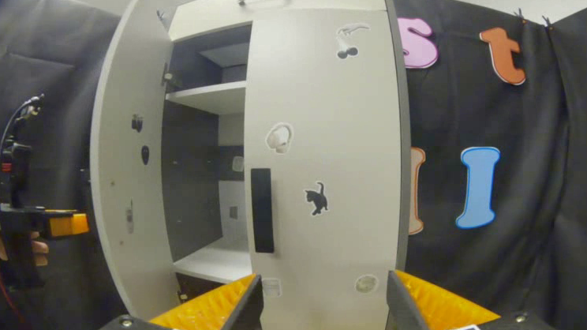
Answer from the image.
Measured from the camera, the surface at (489, 226) is 67.3 cm away.
Between the surface at (257, 49) and the surface at (442, 219), the one lying at greater depth is the surface at (442, 219).
Measured from the camera, the surface at (224, 99) is 58.1 cm away.
